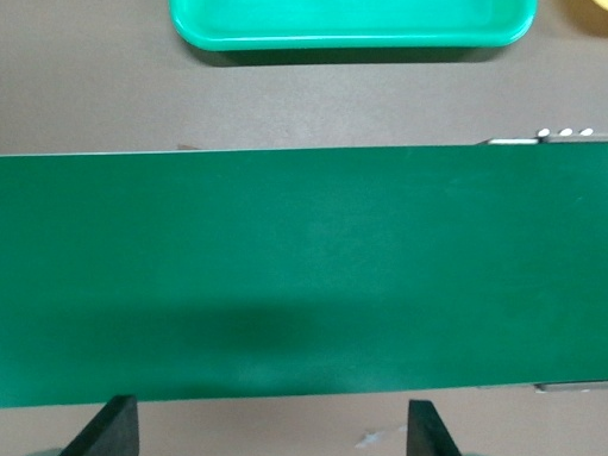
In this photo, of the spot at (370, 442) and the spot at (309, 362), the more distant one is the spot at (370, 442).
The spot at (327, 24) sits 34cm from the camera.
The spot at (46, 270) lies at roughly 27cm from the camera.
